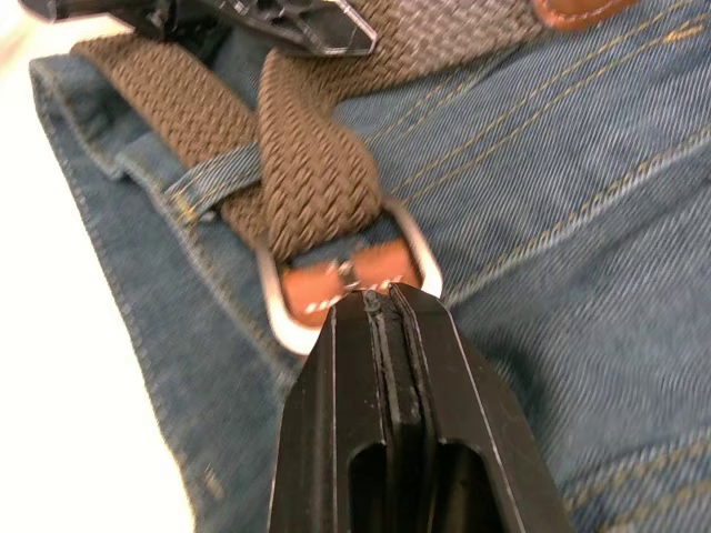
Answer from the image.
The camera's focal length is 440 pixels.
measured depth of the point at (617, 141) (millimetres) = 109
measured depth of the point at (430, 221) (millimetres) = 116
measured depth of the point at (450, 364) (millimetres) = 65
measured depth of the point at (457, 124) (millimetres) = 130
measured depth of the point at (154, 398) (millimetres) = 119
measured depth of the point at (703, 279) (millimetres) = 90
